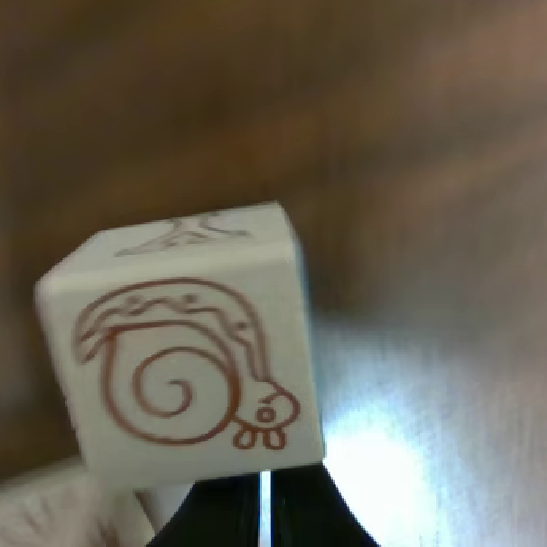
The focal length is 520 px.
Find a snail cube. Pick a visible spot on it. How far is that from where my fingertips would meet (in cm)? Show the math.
Where the fingertips would meet: pixel (257, 444), depth ≈ 9.5 cm
Snail cube: pixel (181, 365), depth ≈ 6.1 cm
Forward = object depth − fingertip depth = 6.1 − 9.5 = -3.4 cm
Right of the fingertips ≈ -0.9 cm
Down from the fingertips ≈ -2.1 cm
Distance = √(forward² + right² + down²) = √((-3.4)² + (-0.9)² + (-2.1)²) = 4.1 cm
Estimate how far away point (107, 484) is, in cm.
6.6
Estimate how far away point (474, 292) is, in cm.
9.2
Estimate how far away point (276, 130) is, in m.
0.084
